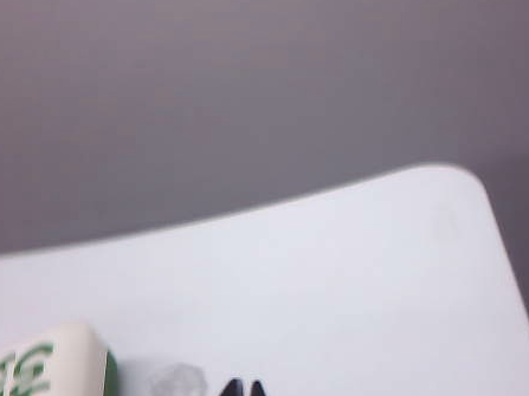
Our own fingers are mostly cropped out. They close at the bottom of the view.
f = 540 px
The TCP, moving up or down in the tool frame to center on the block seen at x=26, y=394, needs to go 0.189m down.
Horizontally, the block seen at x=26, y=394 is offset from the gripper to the left.
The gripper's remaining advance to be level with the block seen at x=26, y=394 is 0.138m.
